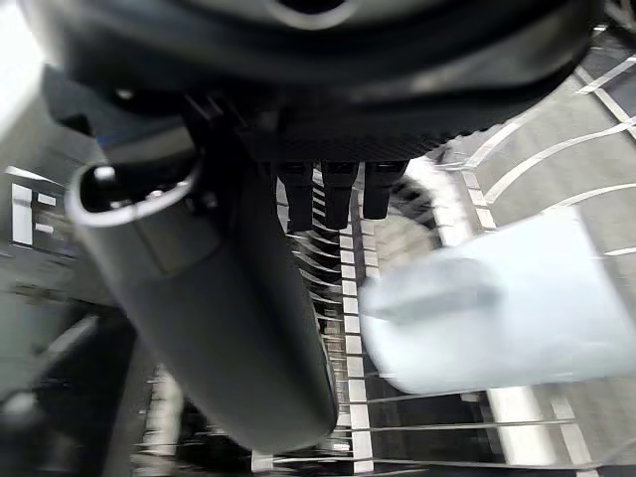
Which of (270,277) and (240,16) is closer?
(240,16)

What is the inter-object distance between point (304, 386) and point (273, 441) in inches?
0.77

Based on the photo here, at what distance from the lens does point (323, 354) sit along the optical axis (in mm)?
83

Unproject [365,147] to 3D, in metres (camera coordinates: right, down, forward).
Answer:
(0.010, -0.021, 0.068)

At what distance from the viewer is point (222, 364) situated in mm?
61

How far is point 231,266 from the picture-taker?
0.054 metres

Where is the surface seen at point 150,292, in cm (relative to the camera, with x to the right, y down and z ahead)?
(-2.9, 0.9, 5.2)

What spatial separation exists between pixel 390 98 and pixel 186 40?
0.031m

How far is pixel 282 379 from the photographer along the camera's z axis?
0.069 meters

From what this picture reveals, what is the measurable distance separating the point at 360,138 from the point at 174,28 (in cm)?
3.7

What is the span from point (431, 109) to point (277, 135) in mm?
29

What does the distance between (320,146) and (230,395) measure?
2.30 inches

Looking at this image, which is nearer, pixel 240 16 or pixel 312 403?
pixel 240 16

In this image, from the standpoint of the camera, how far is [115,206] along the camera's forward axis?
48mm

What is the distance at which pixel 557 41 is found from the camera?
0.044 metres

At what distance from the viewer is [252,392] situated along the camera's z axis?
0.067 metres

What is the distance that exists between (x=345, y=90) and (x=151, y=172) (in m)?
0.034

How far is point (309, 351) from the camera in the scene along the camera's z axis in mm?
74

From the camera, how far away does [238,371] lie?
2.49 inches

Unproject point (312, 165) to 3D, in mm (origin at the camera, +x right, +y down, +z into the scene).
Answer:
(-3, -26, 104)
